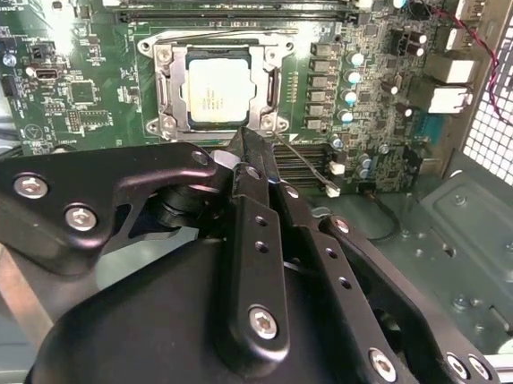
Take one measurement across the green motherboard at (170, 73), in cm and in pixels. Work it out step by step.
Real size ~ 29.0 cm
Opposite edges: (1, 73), (422, 73)
Size in pixels = 422 - 1 = 421 px
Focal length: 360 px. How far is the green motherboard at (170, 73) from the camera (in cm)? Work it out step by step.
Depth = focal length * real size / size in pixels = 360 * 29.0 / 421 = 24.8 cm
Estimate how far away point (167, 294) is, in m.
0.069
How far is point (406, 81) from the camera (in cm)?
25.3
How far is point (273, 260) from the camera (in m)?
0.080
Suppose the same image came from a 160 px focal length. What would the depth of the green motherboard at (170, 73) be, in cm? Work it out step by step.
Depth = focal length * real size / size in pixels = 160 * 29.0 / 421 = 11.0 cm
